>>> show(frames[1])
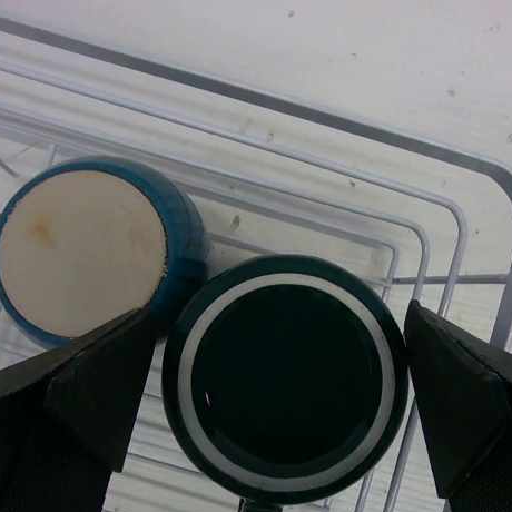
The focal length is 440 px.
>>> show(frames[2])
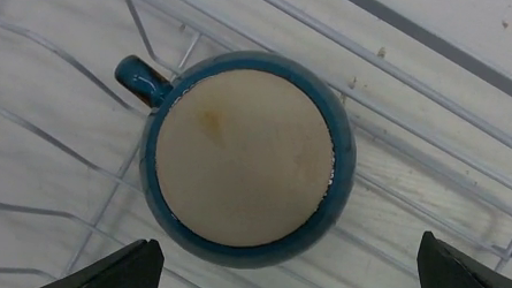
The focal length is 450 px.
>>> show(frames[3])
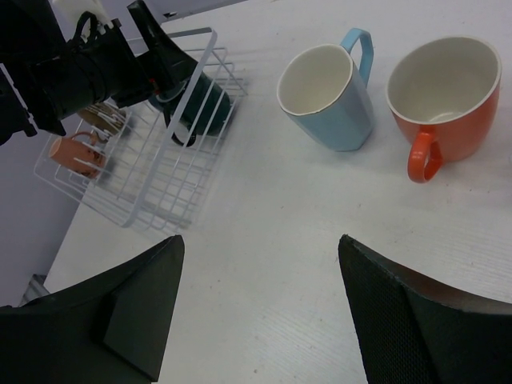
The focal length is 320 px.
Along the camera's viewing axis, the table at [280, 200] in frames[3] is 42 cm out.
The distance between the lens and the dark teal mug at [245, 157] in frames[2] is 15 cm.
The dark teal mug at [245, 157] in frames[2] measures 8 cm across.
